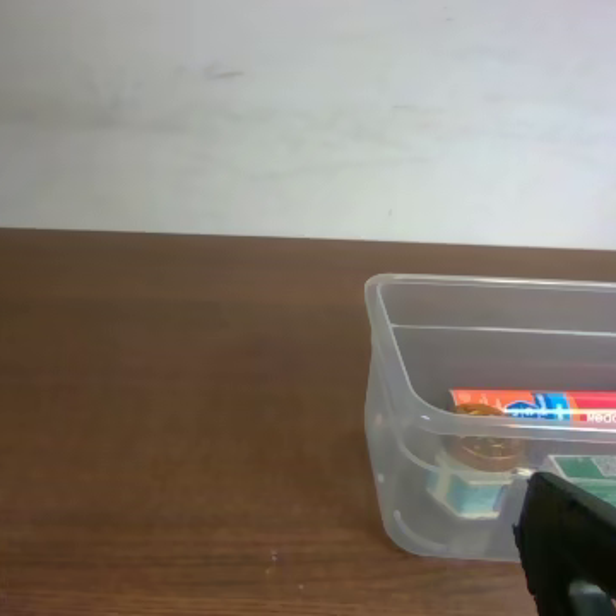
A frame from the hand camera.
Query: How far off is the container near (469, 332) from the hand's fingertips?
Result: The fingertips are 0.289m from the container.
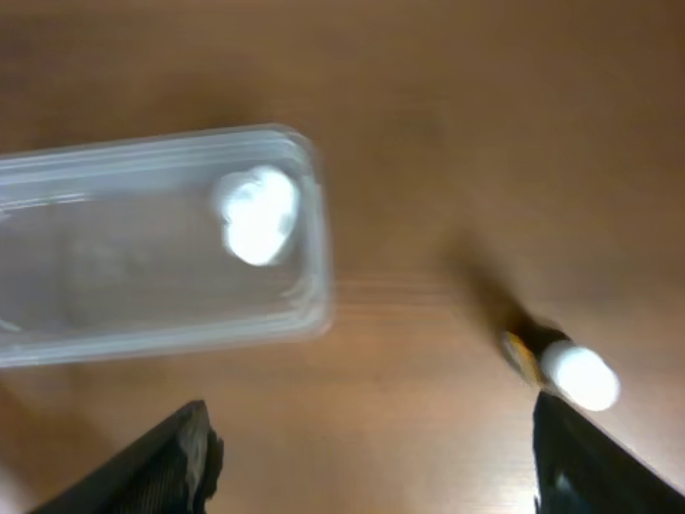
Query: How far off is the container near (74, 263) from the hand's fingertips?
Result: The fingertips are 0.390m from the container.
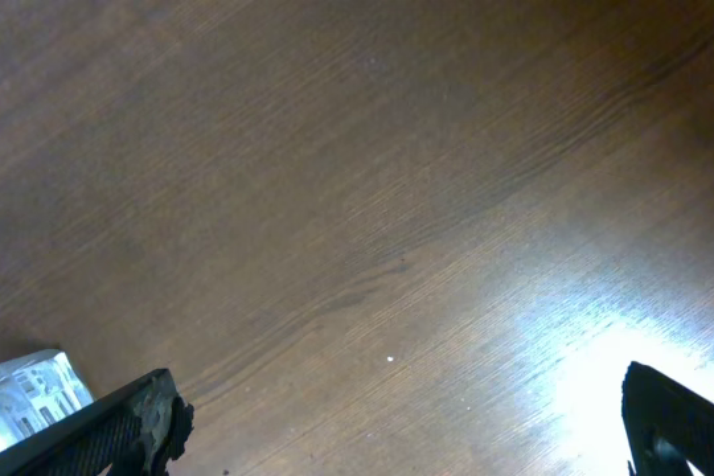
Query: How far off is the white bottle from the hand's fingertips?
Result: The fingertips are 0.371m from the white bottle.
